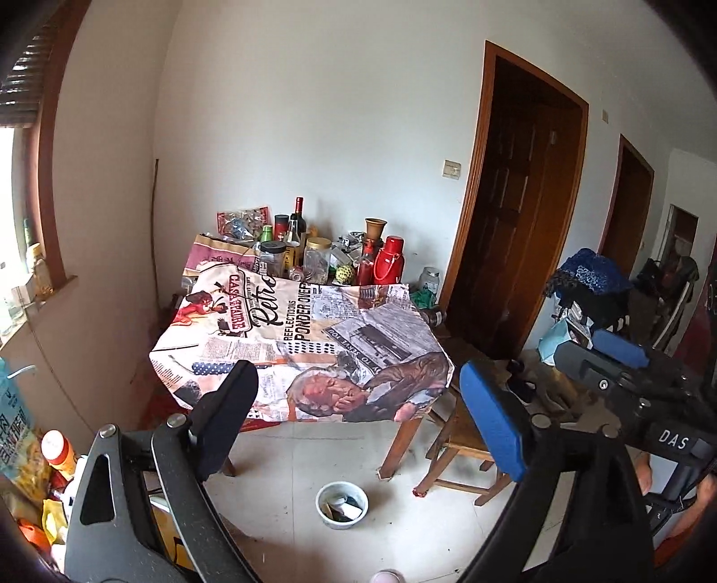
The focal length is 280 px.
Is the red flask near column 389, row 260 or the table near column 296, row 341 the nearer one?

table

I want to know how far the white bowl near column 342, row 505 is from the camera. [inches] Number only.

30.3

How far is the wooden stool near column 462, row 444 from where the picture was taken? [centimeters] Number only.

72.6

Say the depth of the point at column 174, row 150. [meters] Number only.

0.911

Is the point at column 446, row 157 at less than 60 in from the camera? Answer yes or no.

yes

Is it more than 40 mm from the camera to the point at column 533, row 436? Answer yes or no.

yes

